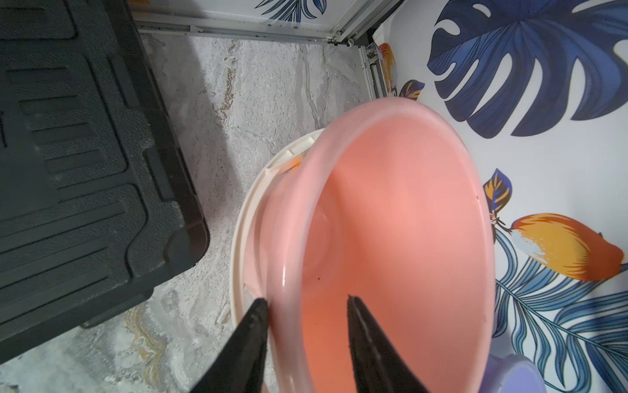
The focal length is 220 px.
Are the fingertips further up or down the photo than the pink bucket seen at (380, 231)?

Down

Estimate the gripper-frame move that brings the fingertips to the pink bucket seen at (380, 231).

6.0 centimeters to the right, then 2.7 centimeters down, then 8.9 centimeters forward

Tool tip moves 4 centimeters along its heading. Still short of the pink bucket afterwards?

Yes

